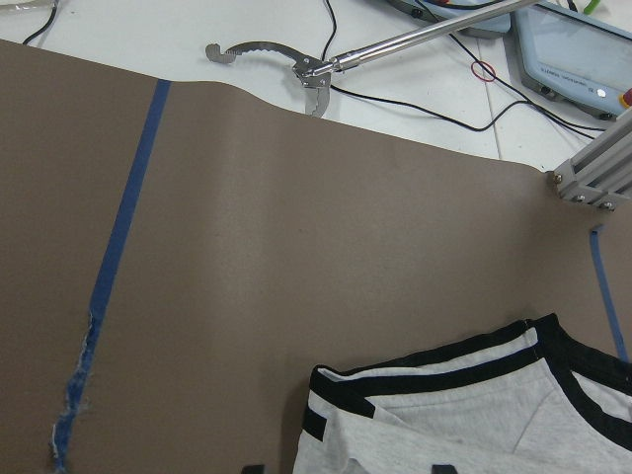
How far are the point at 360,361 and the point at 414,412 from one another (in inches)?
1.84

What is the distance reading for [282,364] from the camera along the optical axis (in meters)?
0.290

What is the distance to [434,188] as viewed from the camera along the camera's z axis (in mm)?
400

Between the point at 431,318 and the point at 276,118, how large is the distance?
204mm

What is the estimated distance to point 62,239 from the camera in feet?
0.945

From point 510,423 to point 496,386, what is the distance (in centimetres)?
2.5

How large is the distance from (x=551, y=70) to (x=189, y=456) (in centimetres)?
70.8

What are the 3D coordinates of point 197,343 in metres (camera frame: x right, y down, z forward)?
(-0.073, 0.063, 0.281)

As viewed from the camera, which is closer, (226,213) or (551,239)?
(226,213)

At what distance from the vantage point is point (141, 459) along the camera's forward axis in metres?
0.245

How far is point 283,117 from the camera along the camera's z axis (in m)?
0.389

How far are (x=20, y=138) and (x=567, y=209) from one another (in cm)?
45.8

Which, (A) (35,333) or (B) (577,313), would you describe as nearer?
(A) (35,333)

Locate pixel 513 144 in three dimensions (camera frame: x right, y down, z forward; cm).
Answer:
(26.8, -13.0, 62.7)

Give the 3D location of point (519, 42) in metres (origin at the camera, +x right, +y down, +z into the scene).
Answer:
(0.314, -0.304, 0.707)

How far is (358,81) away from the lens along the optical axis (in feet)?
1.964

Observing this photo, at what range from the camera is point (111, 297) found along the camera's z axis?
0.280 meters

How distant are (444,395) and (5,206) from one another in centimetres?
31.0

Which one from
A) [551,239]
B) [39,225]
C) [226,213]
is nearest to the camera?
[39,225]

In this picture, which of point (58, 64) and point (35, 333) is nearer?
point (35, 333)

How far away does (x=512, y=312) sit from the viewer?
361 millimetres

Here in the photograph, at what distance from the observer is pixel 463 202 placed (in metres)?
0.402

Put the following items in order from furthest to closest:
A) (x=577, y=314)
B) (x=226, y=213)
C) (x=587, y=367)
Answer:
(x=577, y=314), (x=587, y=367), (x=226, y=213)
